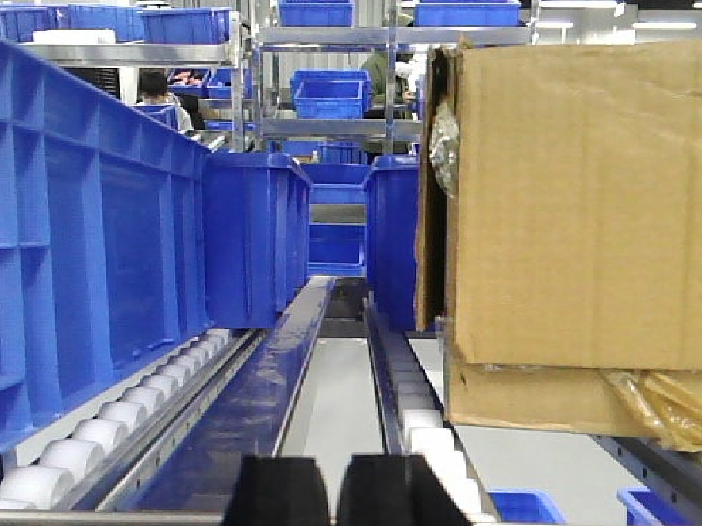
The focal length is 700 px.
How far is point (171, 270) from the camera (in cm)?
53.5
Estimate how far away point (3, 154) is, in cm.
27.9
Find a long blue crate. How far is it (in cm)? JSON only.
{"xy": [23, 241], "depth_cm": 29.8}
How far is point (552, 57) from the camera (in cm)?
33.2
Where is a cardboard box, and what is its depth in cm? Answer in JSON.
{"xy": [609, 228], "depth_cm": 33.9}
